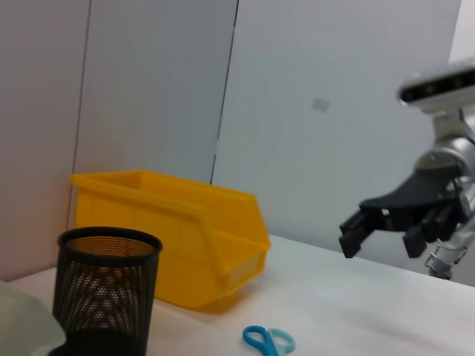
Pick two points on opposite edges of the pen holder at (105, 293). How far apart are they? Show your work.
Physical size ~ 7.7 cm
Edges: (54, 289), (153, 297)
Size in the image = sqrt((153 - 54)**2 + (297 - 289)**2) = 99 px
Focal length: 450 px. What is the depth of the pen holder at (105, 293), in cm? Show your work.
Depth = focal length * physical size / size in the image = 450 * 7.7 / 99 = 35.0 cm
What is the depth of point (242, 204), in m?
0.596
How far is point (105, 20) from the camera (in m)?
0.582
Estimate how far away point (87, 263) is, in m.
0.337
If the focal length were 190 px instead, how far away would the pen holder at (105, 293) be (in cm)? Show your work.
Depth = focal length * physical size / size in the image = 190 * 7.7 / 99 = 14.8 cm
